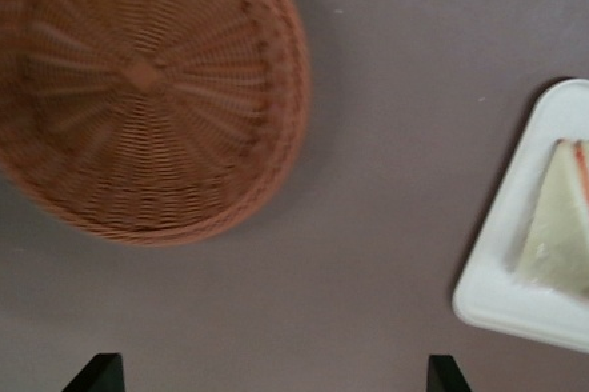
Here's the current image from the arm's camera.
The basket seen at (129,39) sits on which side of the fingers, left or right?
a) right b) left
b
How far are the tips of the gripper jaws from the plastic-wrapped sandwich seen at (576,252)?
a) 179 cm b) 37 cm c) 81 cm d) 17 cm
b
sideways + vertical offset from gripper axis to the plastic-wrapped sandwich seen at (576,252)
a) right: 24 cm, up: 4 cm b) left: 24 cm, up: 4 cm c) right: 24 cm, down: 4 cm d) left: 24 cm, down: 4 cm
c
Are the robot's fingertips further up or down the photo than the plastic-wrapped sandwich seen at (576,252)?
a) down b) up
a
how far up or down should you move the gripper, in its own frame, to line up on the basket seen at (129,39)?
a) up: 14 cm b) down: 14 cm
a
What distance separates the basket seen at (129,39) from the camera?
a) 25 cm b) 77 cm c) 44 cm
c
